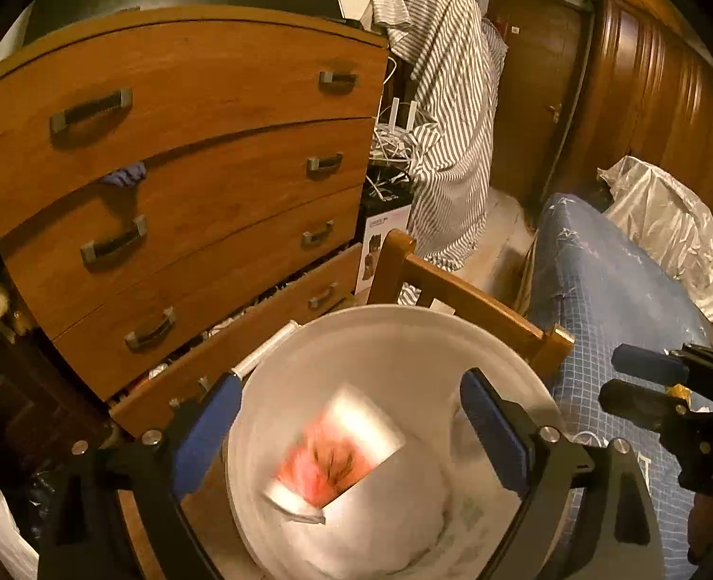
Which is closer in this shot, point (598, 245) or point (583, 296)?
point (583, 296)

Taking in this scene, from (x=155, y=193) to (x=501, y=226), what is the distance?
1.908 m

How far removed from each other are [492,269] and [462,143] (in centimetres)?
62.9

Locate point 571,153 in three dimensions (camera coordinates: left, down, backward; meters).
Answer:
(-1.475, -0.951, -1.442)

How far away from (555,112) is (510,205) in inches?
39.05

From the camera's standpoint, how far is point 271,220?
54.9 centimetres

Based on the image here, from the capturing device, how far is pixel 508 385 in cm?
22.0

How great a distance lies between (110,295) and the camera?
318 millimetres

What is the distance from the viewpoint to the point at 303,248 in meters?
0.686

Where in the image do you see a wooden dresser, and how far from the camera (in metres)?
(183, 175), 0.341 metres

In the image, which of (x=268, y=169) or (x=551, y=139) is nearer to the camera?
(x=268, y=169)

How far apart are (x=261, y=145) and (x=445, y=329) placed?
40.7 centimetres

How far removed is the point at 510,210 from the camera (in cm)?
201.4

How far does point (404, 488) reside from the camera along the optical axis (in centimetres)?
26.3

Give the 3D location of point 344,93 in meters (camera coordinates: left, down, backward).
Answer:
(0.022, -0.402, -0.500)

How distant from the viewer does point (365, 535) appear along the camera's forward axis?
8.81 inches

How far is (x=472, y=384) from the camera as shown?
0.333 ft

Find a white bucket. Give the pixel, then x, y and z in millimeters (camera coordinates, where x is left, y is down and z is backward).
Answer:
[387,336], at (-28, 41, -259)

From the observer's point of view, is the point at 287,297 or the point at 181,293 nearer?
the point at 181,293
